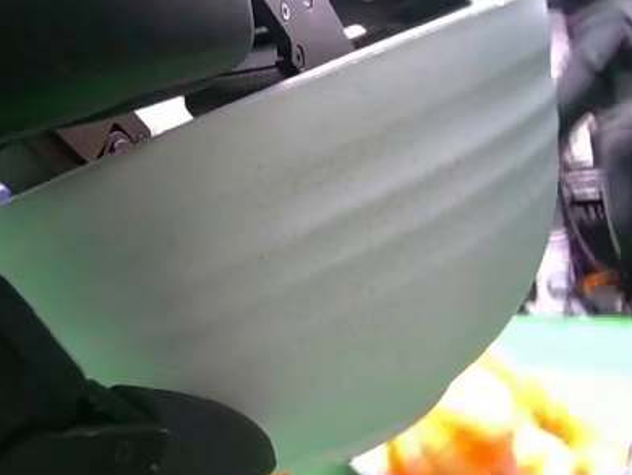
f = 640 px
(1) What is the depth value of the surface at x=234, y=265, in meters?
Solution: It's roughly 0.089 metres from the lens.
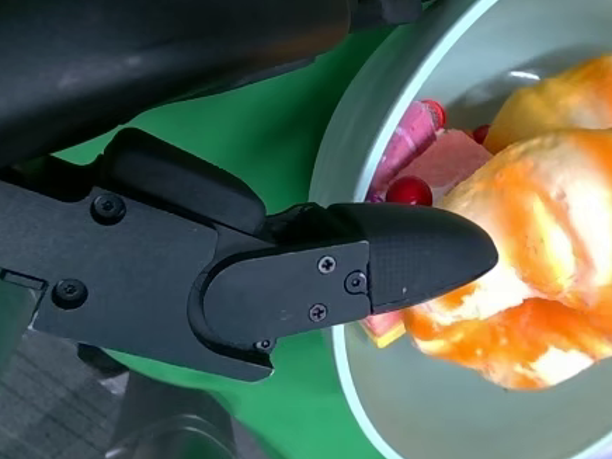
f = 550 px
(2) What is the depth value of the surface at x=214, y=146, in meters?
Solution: It's roughly 0.222 metres from the lens.
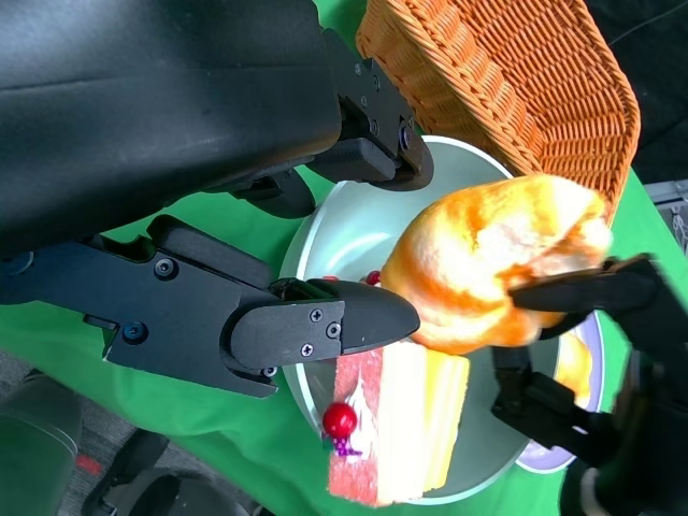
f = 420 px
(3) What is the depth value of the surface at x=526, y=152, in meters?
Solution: It's roughly 0.304 metres from the lens.
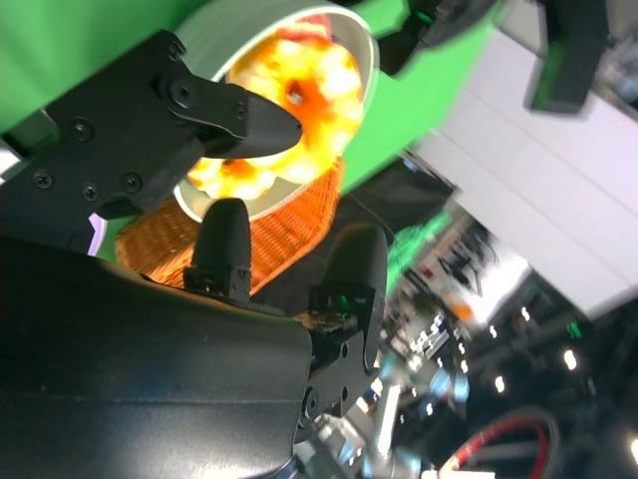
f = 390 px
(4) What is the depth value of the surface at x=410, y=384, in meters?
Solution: It's roughly 1.270 metres from the lens.
